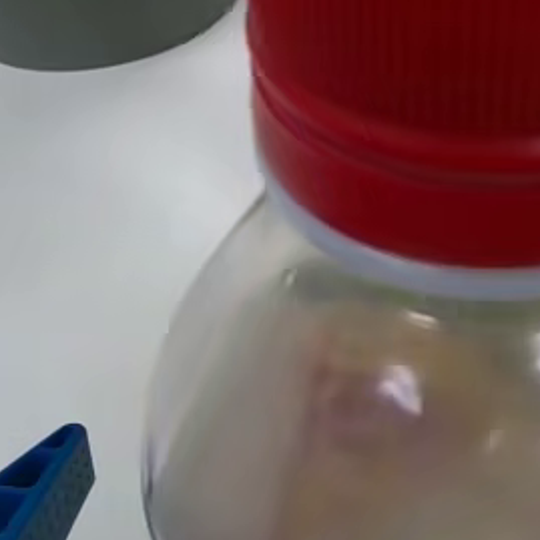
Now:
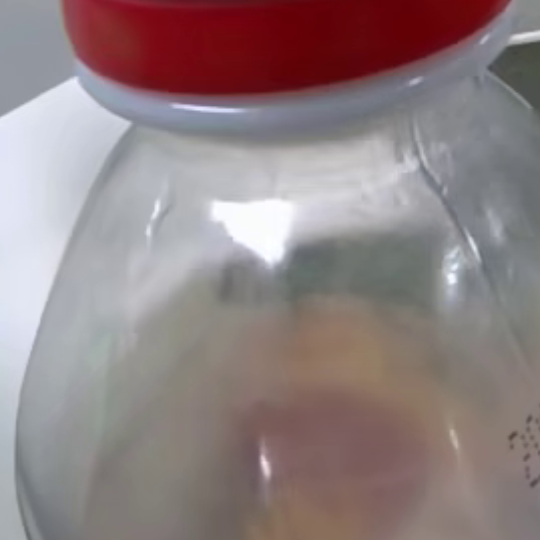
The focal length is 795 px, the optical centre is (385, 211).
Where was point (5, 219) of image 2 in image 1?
out of view
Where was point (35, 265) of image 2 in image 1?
out of view
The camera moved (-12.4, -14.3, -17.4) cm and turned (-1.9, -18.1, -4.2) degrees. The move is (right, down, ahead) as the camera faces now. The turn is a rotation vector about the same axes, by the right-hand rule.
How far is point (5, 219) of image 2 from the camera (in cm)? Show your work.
Same point in image 1: out of view, so can't triangulate
Estimated depth: about 77.7 cm
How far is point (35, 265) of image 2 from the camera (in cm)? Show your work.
Same point in image 1: out of view, so can't triangulate
Estimated depth: about 72.1 cm
